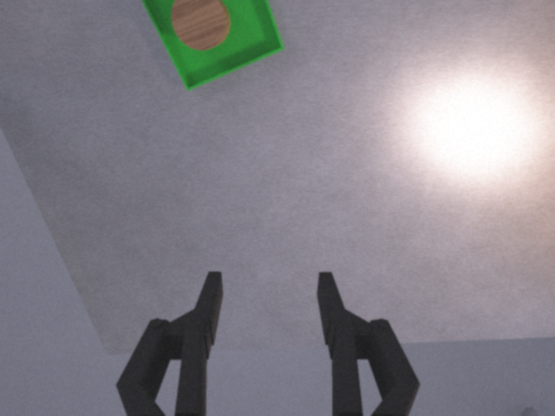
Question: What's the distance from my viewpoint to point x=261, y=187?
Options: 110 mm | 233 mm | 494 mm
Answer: 494 mm

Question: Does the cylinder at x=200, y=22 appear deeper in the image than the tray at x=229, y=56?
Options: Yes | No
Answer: No

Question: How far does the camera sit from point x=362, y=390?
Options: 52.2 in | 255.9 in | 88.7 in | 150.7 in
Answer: 88.7 in

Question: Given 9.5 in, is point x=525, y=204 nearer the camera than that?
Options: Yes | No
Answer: No

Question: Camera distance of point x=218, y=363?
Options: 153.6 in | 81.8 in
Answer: 81.8 in

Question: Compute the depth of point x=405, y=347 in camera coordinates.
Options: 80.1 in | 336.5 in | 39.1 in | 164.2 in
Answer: 80.1 in

